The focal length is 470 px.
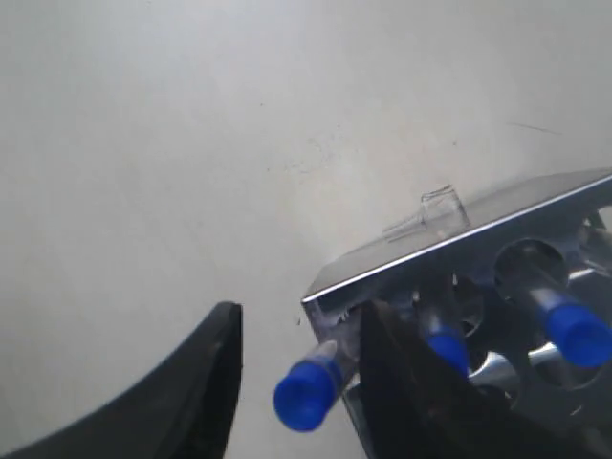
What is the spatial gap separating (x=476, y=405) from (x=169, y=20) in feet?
0.763

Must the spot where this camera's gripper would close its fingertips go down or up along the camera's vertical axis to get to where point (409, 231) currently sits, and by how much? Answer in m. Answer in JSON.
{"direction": "up", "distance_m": 0.021}

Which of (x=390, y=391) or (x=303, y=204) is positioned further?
(x=303, y=204)

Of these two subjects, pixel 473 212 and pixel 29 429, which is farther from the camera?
pixel 29 429

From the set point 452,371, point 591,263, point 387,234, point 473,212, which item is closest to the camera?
point 452,371

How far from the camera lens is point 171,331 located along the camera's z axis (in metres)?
0.239

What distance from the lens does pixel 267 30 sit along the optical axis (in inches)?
9.34

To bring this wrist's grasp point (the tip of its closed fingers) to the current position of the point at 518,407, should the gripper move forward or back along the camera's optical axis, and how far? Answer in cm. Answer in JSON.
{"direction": "forward", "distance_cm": 2.1}

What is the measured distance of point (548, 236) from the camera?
0.139m

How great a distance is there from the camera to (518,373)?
0.140 metres

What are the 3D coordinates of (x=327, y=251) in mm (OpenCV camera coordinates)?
(11, 21, 231)

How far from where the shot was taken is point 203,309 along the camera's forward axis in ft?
0.780

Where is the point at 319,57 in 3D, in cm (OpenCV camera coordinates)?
(0.8, -7.5, 23.4)

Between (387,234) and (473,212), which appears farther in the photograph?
(387,234)

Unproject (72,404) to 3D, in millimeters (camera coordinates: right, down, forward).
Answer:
(-120, 100, 245)

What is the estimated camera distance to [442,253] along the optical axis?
0.142 meters

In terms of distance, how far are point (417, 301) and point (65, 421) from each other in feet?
0.672

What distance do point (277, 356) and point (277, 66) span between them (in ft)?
0.472

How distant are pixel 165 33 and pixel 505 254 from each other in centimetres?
19.5

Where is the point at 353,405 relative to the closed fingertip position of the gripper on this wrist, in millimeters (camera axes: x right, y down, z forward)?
(15, 28, 23)

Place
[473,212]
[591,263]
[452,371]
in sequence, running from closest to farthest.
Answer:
[452,371], [591,263], [473,212]

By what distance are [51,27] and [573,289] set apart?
26.8cm

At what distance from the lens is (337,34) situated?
0.765 feet

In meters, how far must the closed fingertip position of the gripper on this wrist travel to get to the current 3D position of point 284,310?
0.115

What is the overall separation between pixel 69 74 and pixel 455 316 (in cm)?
22.5

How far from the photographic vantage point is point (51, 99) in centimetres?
25.0

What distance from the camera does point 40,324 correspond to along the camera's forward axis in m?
0.248
